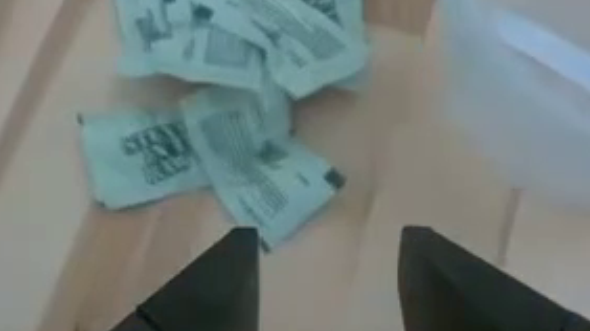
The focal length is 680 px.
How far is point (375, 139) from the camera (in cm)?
23.1
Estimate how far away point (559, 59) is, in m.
0.233
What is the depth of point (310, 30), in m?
0.233
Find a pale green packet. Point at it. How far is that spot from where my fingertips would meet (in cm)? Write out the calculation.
Where the fingertips would meet: at (332, 249), depth ≈ 10.9 cm
Pale green packet: at (141, 160), depth ≈ 23.0 cm
Forward = object depth - fingertip depth = 23.0 - 10.9 = 12.1 cm
Right of the fingertips ≈ -5.3 cm
Down from the fingertips ≈ -1.0 cm
Total distance = sqrt(forward^2 + right^2 + down^2) = sqrt(12.1^2 + (-5.3)^2 + (-1.0)^2) = 13.2 cm
